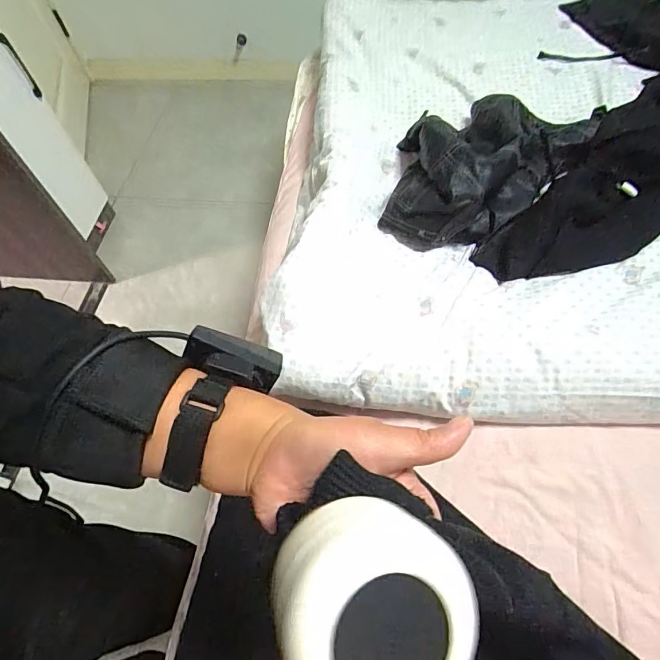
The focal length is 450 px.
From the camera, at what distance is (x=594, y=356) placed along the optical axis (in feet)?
1.96

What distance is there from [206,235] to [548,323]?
4.036 feet

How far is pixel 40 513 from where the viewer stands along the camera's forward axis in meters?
0.53

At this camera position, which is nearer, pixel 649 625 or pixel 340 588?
pixel 340 588

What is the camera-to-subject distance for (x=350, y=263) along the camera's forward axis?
69.4 centimetres

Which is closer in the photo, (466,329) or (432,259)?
(466,329)

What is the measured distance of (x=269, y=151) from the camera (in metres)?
1.67

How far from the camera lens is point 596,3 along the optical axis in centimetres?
101.7

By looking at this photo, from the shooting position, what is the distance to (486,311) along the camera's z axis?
0.65 metres

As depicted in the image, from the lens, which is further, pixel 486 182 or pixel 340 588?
pixel 486 182

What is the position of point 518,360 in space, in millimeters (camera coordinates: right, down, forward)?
(258, 41, 612)

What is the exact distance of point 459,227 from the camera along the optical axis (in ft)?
2.22

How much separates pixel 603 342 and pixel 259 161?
4.702 feet

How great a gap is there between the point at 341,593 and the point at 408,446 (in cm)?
10.8

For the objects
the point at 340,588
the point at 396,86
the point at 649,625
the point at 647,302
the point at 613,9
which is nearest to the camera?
the point at 340,588

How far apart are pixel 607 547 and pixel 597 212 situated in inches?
18.98

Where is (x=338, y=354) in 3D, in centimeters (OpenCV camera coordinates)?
(1.1, 3.4, 61.7)

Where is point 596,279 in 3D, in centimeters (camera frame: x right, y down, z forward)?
(39.4, -7.5, 66.0)

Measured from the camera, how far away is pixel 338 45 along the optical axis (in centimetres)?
94.7

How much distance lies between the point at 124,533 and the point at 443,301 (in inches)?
22.84

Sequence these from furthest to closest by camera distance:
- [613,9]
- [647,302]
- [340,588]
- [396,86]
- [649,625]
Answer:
[613,9] > [396,86] > [647,302] > [649,625] > [340,588]

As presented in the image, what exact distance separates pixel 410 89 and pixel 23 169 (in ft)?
2.98

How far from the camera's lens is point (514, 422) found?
651 millimetres
